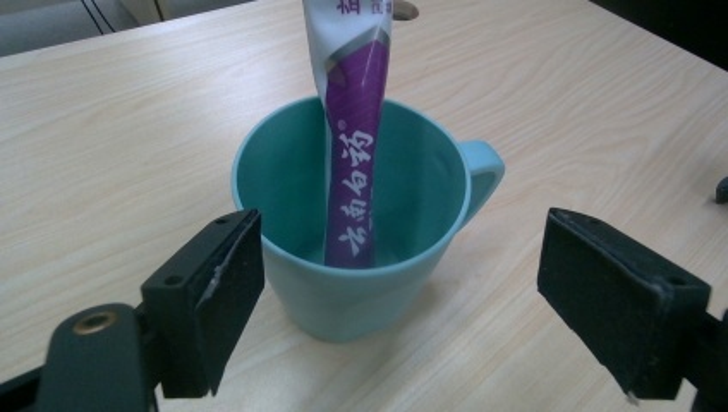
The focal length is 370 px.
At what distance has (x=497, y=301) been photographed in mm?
219

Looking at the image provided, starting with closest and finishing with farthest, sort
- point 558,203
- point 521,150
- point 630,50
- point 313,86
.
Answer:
point 558,203 → point 521,150 → point 313,86 → point 630,50

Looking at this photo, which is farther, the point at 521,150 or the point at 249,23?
the point at 249,23

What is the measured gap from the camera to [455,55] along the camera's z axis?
370 millimetres

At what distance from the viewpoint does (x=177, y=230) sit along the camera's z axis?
0.23 m

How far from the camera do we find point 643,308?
6.5 centimetres

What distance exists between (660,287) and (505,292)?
0.17m

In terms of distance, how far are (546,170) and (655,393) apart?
9.64 inches

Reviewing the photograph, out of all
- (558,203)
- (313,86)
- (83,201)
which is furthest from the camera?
(313,86)

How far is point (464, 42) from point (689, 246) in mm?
268

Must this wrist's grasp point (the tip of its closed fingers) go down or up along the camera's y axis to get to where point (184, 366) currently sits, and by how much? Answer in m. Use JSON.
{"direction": "down", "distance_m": 0.022}

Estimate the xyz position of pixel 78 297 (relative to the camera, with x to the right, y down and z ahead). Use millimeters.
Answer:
(-152, 50, 197)

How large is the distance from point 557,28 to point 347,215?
0.42 m

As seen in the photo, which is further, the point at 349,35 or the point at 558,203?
the point at 558,203

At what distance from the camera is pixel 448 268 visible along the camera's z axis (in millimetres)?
229

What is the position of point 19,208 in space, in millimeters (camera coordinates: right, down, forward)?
(-209, 2, 225)

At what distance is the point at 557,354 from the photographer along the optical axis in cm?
20.4

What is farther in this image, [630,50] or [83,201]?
[630,50]

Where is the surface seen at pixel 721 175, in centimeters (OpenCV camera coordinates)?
(29.6, -2.4, 30.4)

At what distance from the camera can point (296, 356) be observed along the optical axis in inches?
7.53

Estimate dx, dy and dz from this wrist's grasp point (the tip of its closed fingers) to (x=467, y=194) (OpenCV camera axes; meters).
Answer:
(0.028, -0.011, 0.024)

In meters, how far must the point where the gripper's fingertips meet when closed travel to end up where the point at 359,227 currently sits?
0.04

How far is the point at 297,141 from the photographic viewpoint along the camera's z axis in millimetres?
168

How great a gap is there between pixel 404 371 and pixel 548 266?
0.408ft

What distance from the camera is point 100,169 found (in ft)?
0.81

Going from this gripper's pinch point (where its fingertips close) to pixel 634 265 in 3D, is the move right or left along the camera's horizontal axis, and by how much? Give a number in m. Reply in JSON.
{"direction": "right", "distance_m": 0.040}

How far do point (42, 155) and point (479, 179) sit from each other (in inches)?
11.14
